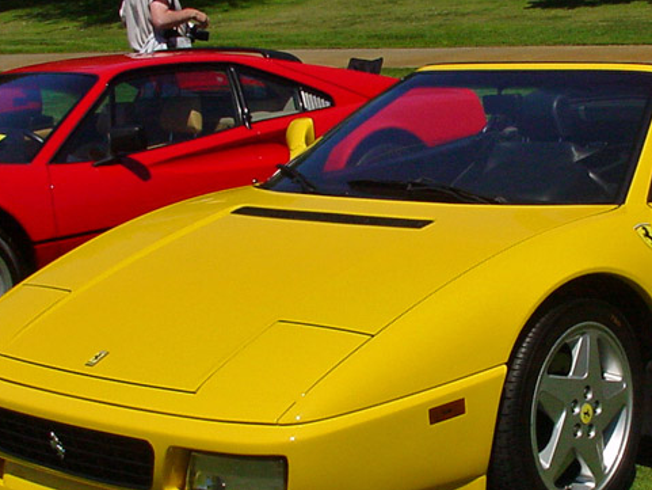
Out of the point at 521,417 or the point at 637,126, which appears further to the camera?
the point at 637,126

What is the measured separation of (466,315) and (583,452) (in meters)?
0.63

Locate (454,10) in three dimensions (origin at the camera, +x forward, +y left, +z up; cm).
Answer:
(2689, -252, 460)

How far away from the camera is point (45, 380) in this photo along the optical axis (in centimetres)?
383

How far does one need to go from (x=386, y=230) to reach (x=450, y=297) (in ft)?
2.01

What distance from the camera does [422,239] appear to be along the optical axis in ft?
13.3

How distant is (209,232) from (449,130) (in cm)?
101

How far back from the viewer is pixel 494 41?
2018 cm

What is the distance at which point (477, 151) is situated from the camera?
473 cm

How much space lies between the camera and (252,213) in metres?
4.64

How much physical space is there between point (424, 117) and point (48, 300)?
157 cm

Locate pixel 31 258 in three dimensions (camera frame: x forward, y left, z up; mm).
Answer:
(6488, 1339, -62)

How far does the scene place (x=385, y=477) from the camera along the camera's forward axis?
3.42 m

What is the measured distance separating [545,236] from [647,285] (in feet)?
1.18

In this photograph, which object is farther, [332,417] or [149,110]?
[149,110]

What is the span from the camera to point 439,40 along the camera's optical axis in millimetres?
20885

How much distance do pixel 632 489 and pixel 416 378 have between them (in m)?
1.10

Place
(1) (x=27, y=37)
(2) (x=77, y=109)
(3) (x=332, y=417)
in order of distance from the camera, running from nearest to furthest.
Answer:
(3) (x=332, y=417)
(2) (x=77, y=109)
(1) (x=27, y=37)

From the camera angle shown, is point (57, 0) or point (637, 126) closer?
point (637, 126)

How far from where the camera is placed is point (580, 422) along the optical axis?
12.7 ft

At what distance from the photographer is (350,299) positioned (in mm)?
3742

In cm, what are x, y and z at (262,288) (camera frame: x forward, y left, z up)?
(394, 18, -12)

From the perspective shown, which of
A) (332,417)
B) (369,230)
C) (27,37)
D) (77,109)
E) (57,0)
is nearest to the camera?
(332,417)
